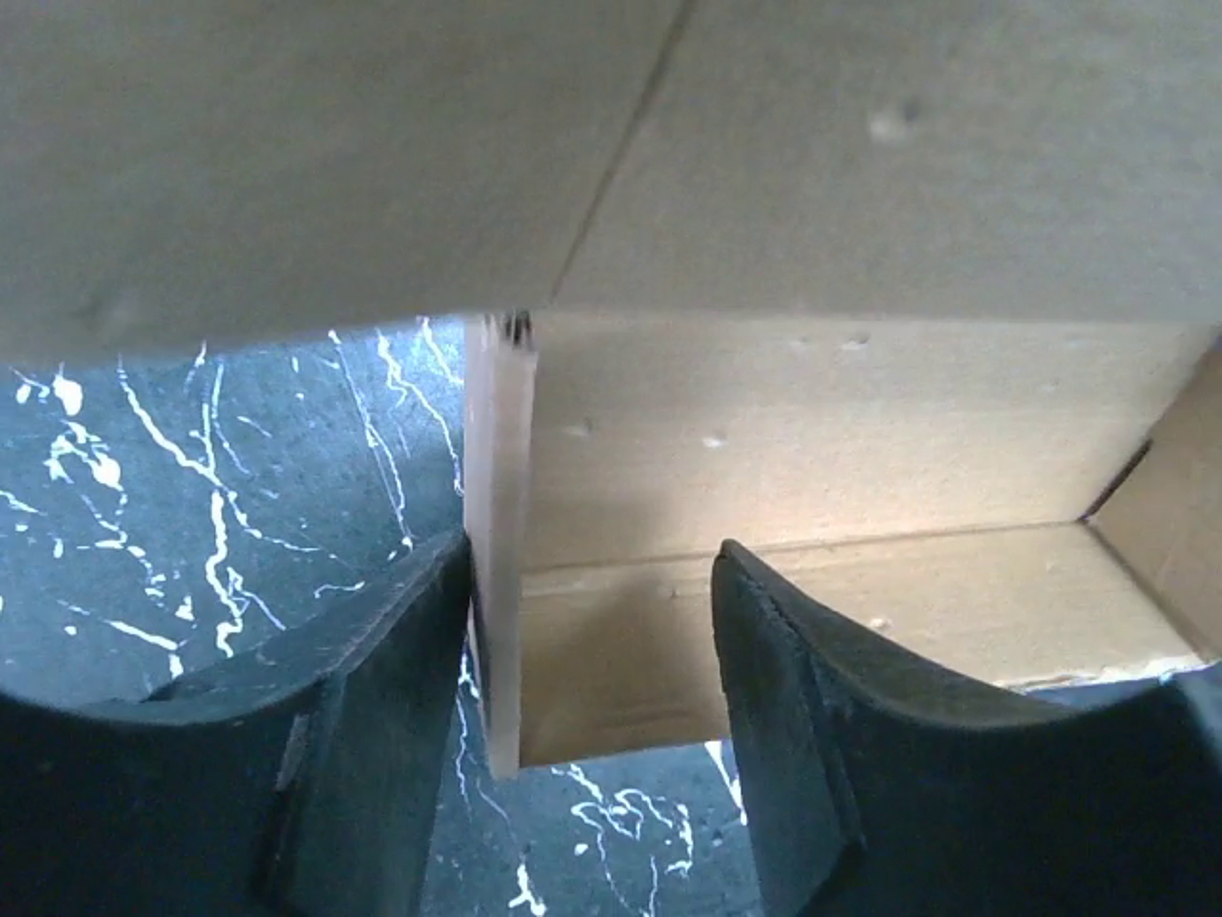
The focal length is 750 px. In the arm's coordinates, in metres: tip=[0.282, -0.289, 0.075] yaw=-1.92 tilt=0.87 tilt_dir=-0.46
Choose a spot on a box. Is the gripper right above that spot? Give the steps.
Box: pixel (974, 486)
Where the gripper would land: (579, 548)
Offset right in the image ≈ 0.104 m
Offset up in the image ≈ 0.013 m
Image right, in the arm's axes = (cos(yaw), sin(yaw)) = (cos(-1.92), sin(-1.92)) = (-0.342, -0.940)
Image up, in the arm's axes = (-sin(yaw), cos(yaw)) = (0.940, -0.342)
Move = offset right × image right + offset up × image up = 0.104 × (-0.342, -0.940) + 0.013 × (0.940, -0.342) = (-0.023, -0.102) m
Target = tip + move = (0.282, -0.289) + (-0.023, -0.102) = (0.259, -0.391) m
Length of the move = √((-0.023)² + (-0.102)²) = 0.105 m
Lined up (within 0.02 m)? 0.105 ≥ 0.02, so no
